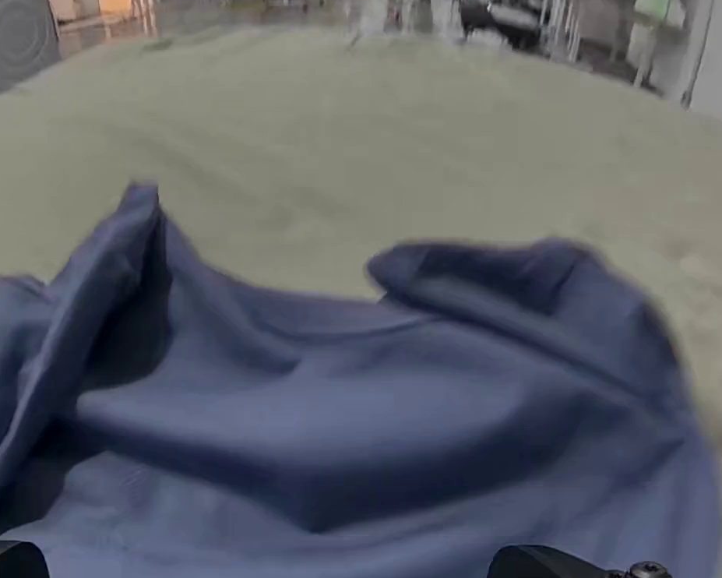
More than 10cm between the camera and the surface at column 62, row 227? Yes.
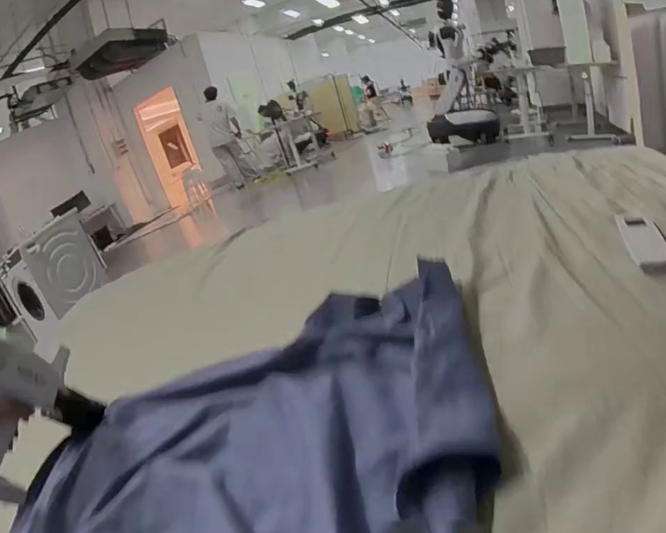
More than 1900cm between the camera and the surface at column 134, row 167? No.
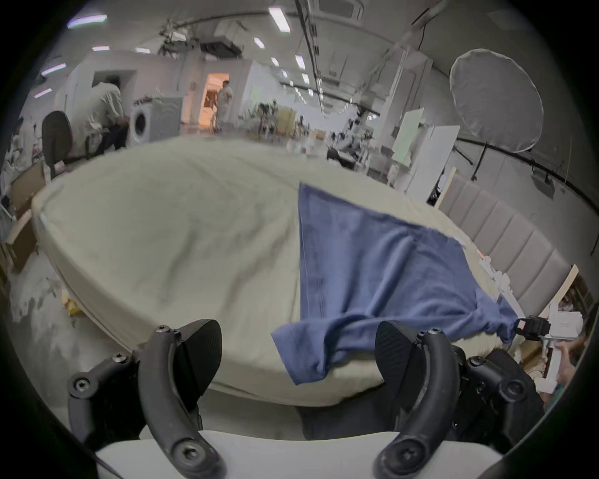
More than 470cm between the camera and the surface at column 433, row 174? No.
